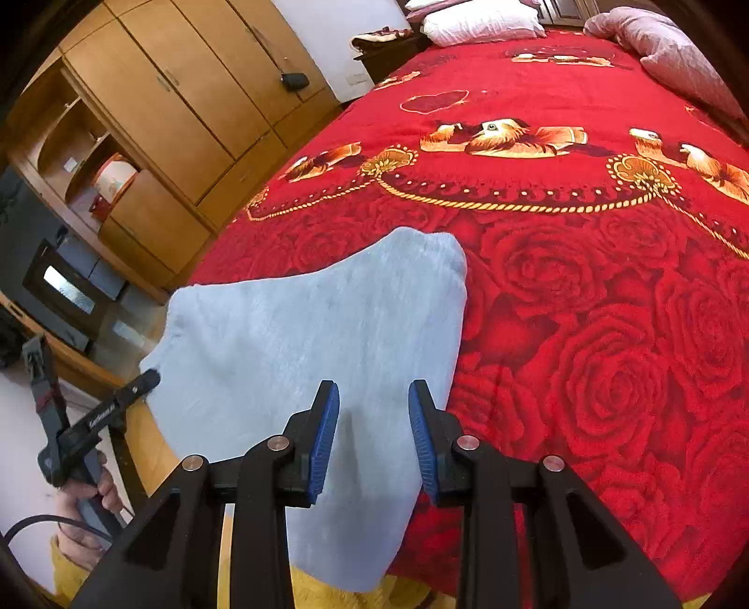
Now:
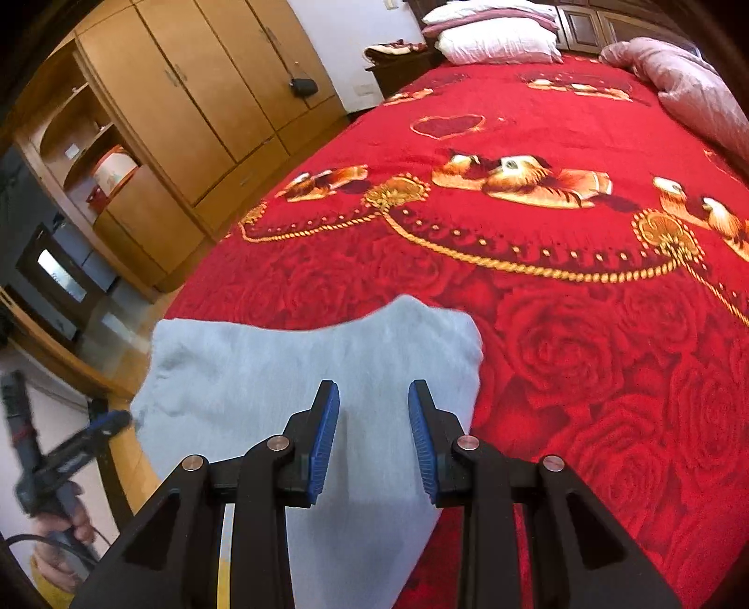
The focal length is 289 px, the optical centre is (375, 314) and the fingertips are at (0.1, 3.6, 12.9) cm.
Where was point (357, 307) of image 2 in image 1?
[358, 250]
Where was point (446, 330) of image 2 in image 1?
[432, 244]
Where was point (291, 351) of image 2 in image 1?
[301, 289]
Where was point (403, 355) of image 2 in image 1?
[397, 270]
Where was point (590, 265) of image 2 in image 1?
[566, 200]
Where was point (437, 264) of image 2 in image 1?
[427, 212]
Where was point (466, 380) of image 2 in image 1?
[453, 286]
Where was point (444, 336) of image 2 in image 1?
[431, 249]
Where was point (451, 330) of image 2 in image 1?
[437, 243]
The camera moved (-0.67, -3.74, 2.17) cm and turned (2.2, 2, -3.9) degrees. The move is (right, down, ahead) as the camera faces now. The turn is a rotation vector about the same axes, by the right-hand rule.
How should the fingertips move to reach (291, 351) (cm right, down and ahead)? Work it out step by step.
Match in image 1: (301, 289)
Lens distortion: small
Without the rotation = (301, 289) rotated by (-2.2, -2, 3.9) degrees = (292, 295)
Parallax in y = 295 - 351 = -56 px
Pixels from centre = 295 - 314 = -19 px
Depth = (focal length * move down - pixels from centre * move ahead) / parallax = (289 * (-3.74) - (-19) * 2.17) / (-56) = (-1080.86 - (-41.23)) / (-56) = -1039.63 / (-56) = 18.6 cm
Right of the camera ≈ -5.5 cm
Down from the camera ≈ 2.5 cm
From the fingertips = (right, down, depth) - fingertips = (-5.5, 2.5, 18.6) - (0.1, 3.6, 12.9) = (-5.6, -1.1, 5.7) cm
Is that point where the fingertips would close? no
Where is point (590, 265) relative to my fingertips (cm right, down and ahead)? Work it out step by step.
Match in image 1: (566, 200)
Lens distortion: too large to triangulate
Depth ≈ 16.8 cm
Right of the camera ≈ 16.0 cm
Down from the camera ≈ -3.6 cm
From the fingertips = (right, down, depth) - fingertips = (16.0, -3.6, 16.8) - (0.1, 3.6, 12.9) = (15.9, -7.2, 3.9) cm
Is that point where the fingertips would close? no
